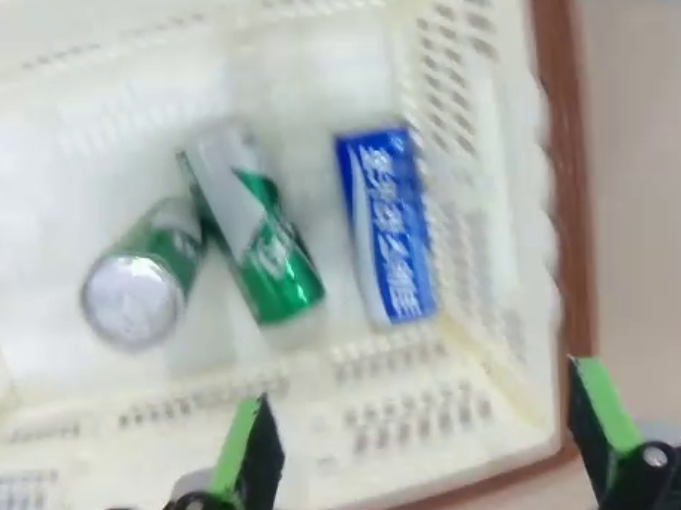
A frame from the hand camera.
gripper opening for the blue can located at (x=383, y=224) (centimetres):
4.8
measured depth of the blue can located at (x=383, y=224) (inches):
13.2
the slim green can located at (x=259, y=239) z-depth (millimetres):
318
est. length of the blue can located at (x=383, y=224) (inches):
5.0
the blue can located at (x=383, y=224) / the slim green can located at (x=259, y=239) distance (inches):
3.0
